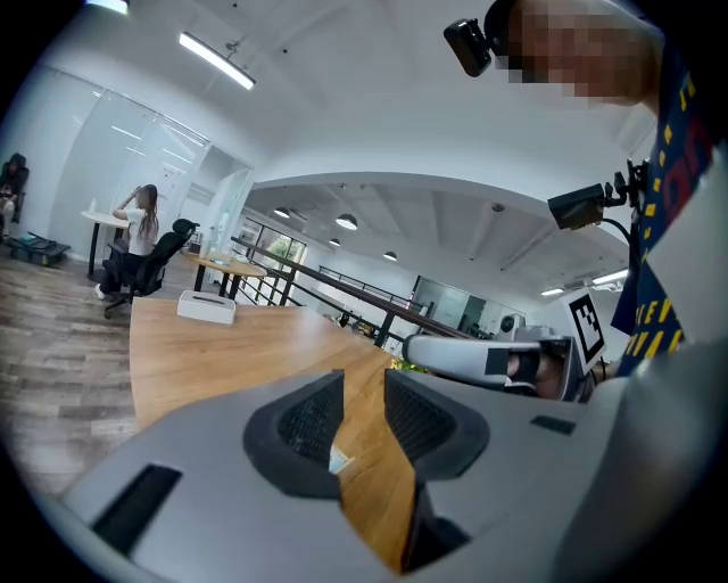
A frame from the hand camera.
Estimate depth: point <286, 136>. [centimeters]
236.9 centimeters

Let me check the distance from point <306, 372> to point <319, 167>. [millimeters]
2294 millimeters

